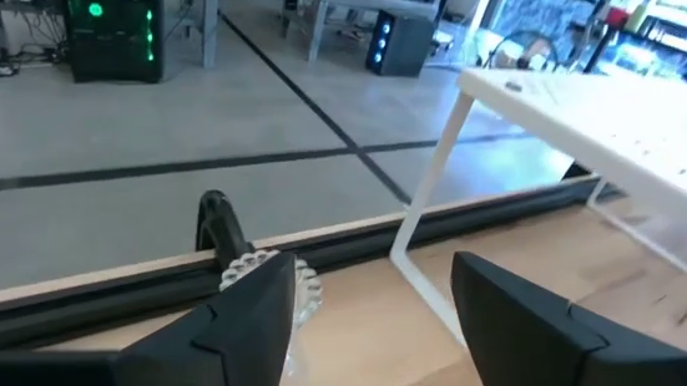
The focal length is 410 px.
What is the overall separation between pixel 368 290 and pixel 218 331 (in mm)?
233

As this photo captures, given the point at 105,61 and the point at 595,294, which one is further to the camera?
the point at 105,61

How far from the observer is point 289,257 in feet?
0.33

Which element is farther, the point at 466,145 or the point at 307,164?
the point at 466,145

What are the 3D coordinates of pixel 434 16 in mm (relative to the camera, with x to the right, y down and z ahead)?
(795, -1541, 3556)

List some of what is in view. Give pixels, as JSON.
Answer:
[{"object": "small clear glass candle holder", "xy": [308, 296]}]

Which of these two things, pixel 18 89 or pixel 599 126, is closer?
pixel 599 126

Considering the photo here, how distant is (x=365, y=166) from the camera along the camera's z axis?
2114 millimetres

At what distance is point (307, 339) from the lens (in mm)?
243

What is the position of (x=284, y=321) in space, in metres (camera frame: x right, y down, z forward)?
(-0.014, 0.030, 0.093)

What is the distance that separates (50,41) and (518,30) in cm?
382.9

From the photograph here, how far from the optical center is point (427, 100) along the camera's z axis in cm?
319.9

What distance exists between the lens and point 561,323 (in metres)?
0.07

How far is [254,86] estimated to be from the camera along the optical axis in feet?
8.63

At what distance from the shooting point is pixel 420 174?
2180 millimetres

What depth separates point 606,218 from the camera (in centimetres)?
46.8

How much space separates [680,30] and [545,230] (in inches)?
160.53

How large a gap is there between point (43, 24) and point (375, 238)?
8.884 feet
